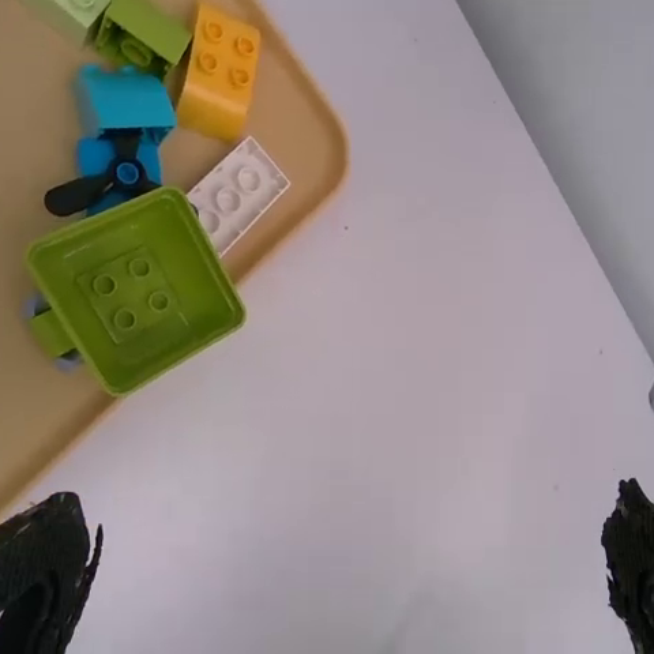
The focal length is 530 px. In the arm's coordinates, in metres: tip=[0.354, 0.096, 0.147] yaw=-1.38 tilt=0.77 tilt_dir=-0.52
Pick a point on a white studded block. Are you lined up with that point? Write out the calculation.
White studded block: pixel (245, 183)
Where the gripper would land, going straight down: (135, 440)
Offset right in the picture ≈ 0.046 m
Offset up in the picture ≈ 0.128 m
Picture right, in the arm's axes = (cos(yaw), sin(yaw)) = (cos(-1.38), sin(-1.38)) = (0.190, -0.982)
Picture up, in the arm's axes = (-sin(yaw), cos(yaw)) = (0.982, 0.190)
Move = offset right · picture right + offset up · picture up = 0.046 · (0.190, -0.982) + 0.128 · (0.982, 0.190) = (0.134, -0.021) m
Goal = tip + move = (0.354, 0.096) + (0.134, -0.021) = (0.488, 0.075) m
Distance to move = √(0.134² + (-0.021)²) = 0.136 m
Lined up (within 0.02 m)? 0.136 ≥ 0.02, so no
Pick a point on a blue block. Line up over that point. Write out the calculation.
Blue block: pixel (126, 98)
Where the gripper would land, going straight down: (135, 440)
Offset right in the picture ≈ -0.017 m
Offset up in the picture ≈ 0.146 m
Picture right, in the arm's axes = (cos(yaw), sin(yaw)) = (cos(-1.38), sin(-1.38)) = (0.190, -0.982)
Picture up, in the arm's axes = (-sin(yaw), cos(yaw)) = (0.982, 0.190)
Move = offset right · picture right + offset up · picture up = -0.017 · (0.190, -0.982) + 0.146 · (0.982, 0.190) = (0.140, 0.044) m
Goal = tip + move = (0.354, 0.096) + (0.140, 0.044) = (0.494, 0.140) m
Distance to move = √(0.140² + 0.044²) = 0.147 m
Lined up before the move (within 0.02 m)? 0.147 ≥ 0.02, so no
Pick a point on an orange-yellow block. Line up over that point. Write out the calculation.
Orange-yellow block: pixel (222, 68)
Where the gripper would land, going straight down: (135, 440)
Offset right in the picture ≈ 0.027 m
Offset up in the picture ≈ 0.176 m
Picture right, in the arm's axes = (cos(yaw), sin(yaw)) = (cos(-1.38), sin(-1.38)) = (0.190, -0.982)
Picture up, in the arm's axes = (-sin(yaw), cos(yaw)) = (0.982, 0.190)
Move = offset right · picture right + offset up · picture up = 0.027 · (0.190, -0.982) + 0.176 · (0.982, 0.190) = (0.178, 0.007) m
Goal = tip + move = (0.354, 0.096) + (0.178, 0.007) = (0.532, 0.103) m
Distance to move = √(0.178² + 0.007²) = 0.178 m
Lined up before the move (within 0.02 m)? 0.178 ≥ 0.02, so no
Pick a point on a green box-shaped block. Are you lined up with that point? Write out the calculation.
Green box-shaped block: pixel (136, 34)
Where the gripper would land, going straight down: (135, 440)
Offset right in the picture ≈ -0.015 m
Offset up in the picture ≈ 0.172 m
Picture right, in the arm's axes = (cos(yaw), sin(yaw)) = (cos(-1.38), sin(-1.38)) = (0.190, -0.982)
Picture up, in the arm's axes = (-sin(yaw), cos(yaw)) = (0.982, 0.190)
Move = offset right · picture right + offset up · picture up = -0.015 · (0.190, -0.982) + 0.172 · (0.982, 0.190) = (0.166, 0.047) m
Goal = tip + move = (0.354, 0.096) + (0.166, 0.047) = (0.520, 0.143) m
Distance to move = √(0.166² + 0.047²) = 0.173 m
Lined up (within 0.02 m)? 0.173 ≥ 0.02, so no
